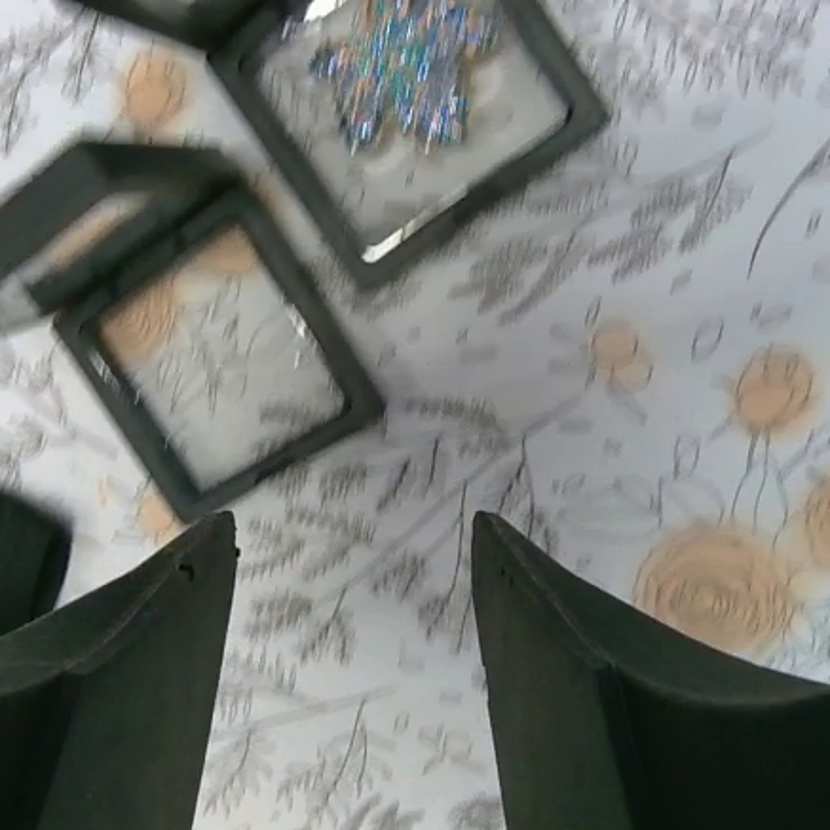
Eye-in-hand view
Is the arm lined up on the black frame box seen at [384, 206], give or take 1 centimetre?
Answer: No.
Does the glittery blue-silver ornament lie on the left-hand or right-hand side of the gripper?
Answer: Right.
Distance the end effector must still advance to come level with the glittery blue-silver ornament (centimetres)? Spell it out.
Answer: Ten centimetres.
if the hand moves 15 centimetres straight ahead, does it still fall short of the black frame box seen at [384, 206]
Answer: No.
